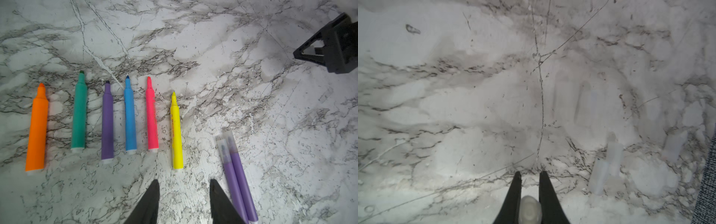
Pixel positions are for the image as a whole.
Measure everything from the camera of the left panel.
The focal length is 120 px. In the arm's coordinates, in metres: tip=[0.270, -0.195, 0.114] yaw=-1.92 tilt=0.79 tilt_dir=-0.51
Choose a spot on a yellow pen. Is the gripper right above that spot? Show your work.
Yellow pen: pixel (177, 134)
Spot straight below the gripper: (172, 170)
Gap right in the image ≈ 0.006 m
Gap up in the image ≈ 0.051 m
Image right, in the arm's axes = (cos(yaw), sin(yaw)) = (cos(-1.92), sin(-1.92)) = (-0.342, -0.940)
Image up, in the arm's axes = (-sin(yaw), cos(yaw)) = (0.940, -0.342)
Move = gap right × image right + gap up × image up = 0.006 × (-0.342, -0.940) + 0.051 × (0.940, -0.342) = (0.046, -0.023) m
Target = tip + move = (0.270, -0.195) + (0.046, -0.023) = (0.316, -0.218) m
Distance to move = √(0.046² + (-0.023)²) = 0.051 m
Lined up (within 0.02 m)? 0.051 ≥ 0.02, so no
